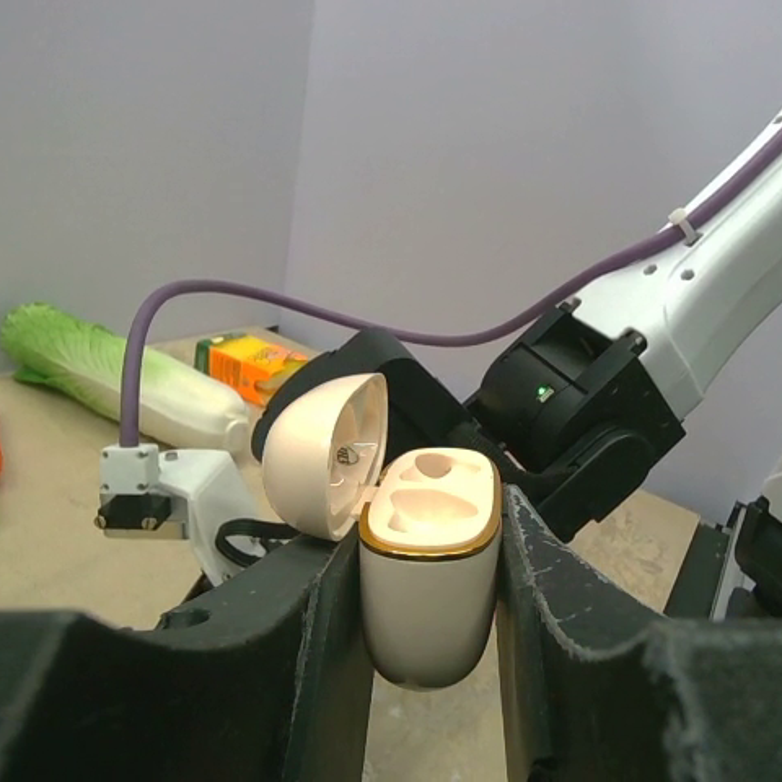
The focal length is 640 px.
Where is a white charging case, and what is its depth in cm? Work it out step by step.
Position in the image: (426, 514)
Edge pixels: (319, 386), (485, 646)
Size in the image = √((485 - 319)² + (646 - 386)²) = 308 px
Real size ≈ 5.3 cm
Depth = focal length × real size / size in the image = 640 × 5.3 / 308 = 11.0 cm
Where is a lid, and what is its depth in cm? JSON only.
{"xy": [325, 443], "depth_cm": 10.2}
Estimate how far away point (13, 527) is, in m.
0.467
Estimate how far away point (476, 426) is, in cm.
25.5
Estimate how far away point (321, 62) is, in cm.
88.4
